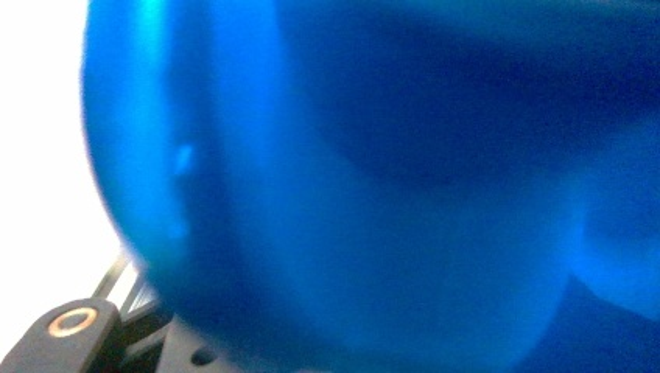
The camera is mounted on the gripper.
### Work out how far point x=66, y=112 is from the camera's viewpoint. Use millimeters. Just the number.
265

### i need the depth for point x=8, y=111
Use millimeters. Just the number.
271

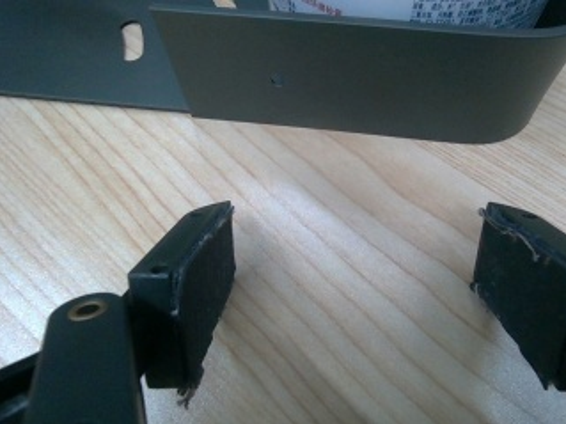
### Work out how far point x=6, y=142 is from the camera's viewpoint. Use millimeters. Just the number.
140

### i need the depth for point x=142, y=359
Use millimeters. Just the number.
62

